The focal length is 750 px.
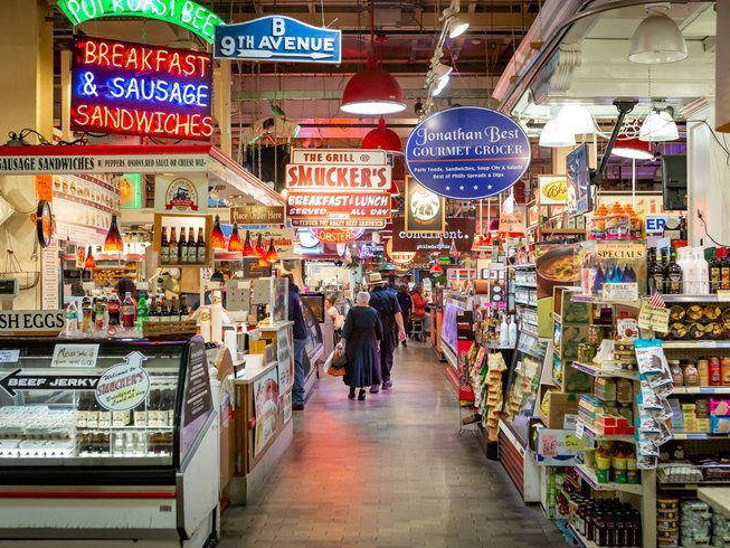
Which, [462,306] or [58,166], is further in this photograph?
[462,306]

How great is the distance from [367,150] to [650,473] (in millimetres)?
7395

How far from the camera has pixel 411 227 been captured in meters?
13.5

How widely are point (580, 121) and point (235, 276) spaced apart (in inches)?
313

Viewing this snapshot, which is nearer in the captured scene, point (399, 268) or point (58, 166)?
point (58, 166)

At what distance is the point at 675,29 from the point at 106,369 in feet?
14.2

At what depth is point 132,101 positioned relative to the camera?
674cm

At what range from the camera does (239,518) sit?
608cm

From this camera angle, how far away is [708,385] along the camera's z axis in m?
4.76

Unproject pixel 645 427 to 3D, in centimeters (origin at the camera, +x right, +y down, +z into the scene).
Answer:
(171, 93, 456)

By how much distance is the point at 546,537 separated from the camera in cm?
560

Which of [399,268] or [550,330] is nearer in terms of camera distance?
[550,330]

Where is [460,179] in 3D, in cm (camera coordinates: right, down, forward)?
(89, -88, 701)

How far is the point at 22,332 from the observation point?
5.13 metres

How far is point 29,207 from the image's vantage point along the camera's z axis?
8482 mm

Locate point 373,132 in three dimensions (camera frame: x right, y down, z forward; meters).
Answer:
(0.13, -2.11, 11.21)

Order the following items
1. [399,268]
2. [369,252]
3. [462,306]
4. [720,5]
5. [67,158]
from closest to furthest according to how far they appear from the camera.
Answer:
[720,5] → [67,158] → [462,306] → [369,252] → [399,268]

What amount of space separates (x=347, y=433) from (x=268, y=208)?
357 cm

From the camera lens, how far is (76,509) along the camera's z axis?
448 cm

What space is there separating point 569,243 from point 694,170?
1.37 metres

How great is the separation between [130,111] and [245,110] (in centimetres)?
865

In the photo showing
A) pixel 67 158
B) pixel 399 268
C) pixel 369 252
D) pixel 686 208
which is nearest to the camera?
pixel 67 158

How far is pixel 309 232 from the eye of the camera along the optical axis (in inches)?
745
